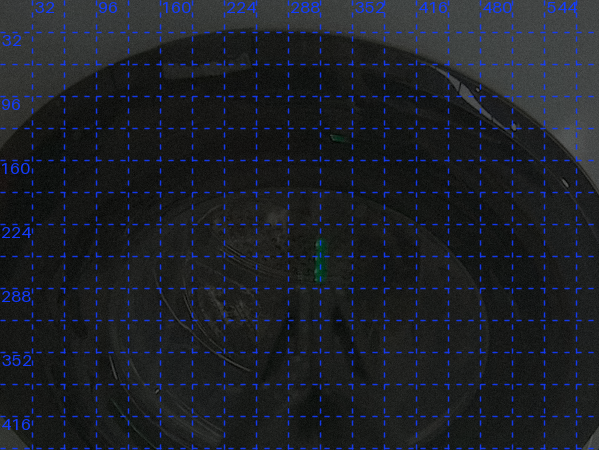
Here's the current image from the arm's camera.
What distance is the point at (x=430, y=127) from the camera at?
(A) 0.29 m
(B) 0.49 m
A
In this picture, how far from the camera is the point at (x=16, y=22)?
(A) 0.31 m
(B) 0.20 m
A
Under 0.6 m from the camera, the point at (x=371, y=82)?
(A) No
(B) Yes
B
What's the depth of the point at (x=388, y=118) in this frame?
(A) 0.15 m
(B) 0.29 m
B
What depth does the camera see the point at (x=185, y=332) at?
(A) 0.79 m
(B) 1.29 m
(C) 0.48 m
C
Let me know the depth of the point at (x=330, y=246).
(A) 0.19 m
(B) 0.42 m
B
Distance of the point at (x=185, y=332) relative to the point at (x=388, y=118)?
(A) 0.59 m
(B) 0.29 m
B
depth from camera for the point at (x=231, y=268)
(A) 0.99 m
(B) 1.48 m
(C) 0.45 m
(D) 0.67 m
C
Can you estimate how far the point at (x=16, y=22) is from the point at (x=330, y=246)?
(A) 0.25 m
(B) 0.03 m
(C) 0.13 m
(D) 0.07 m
A
